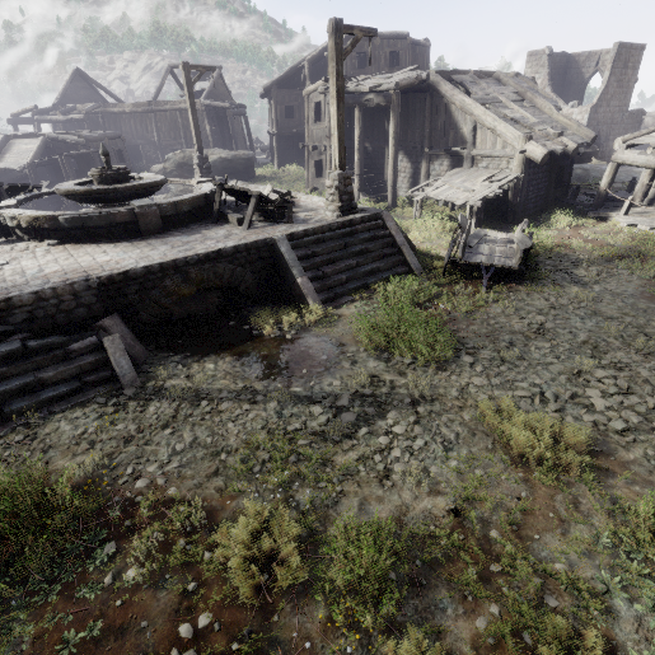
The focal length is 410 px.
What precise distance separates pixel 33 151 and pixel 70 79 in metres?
19.8

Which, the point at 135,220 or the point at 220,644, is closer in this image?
the point at 220,644

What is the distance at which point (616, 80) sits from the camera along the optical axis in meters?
30.1

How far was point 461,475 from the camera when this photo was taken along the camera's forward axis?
535cm

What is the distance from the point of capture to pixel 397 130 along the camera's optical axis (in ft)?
58.7

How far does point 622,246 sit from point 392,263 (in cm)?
829

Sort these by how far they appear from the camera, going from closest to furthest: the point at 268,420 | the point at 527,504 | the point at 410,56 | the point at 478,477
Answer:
1. the point at 527,504
2. the point at 478,477
3. the point at 268,420
4. the point at 410,56

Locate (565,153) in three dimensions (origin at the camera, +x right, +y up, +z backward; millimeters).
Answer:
(9998, 7316, -16861)

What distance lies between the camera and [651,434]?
5829mm

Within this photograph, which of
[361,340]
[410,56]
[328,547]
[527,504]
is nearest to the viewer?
[328,547]

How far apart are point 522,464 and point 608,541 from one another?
4.07 feet

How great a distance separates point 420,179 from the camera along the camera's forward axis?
794 inches

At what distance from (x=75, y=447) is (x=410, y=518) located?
16.2ft

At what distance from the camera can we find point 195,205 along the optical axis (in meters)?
11.9

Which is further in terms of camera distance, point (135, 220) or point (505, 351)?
point (135, 220)

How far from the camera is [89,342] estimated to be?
24.8 feet

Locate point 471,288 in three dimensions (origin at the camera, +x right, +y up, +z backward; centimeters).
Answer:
(371, 102, -1041)

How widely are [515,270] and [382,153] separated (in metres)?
13.3

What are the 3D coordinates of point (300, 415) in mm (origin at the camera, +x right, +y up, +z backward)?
(-421, -1406, -6547)

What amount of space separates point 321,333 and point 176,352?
3039 millimetres

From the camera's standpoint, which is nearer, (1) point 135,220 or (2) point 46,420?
(2) point 46,420

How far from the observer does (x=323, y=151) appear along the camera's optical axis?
22.3 meters

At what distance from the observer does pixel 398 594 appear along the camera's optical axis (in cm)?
386
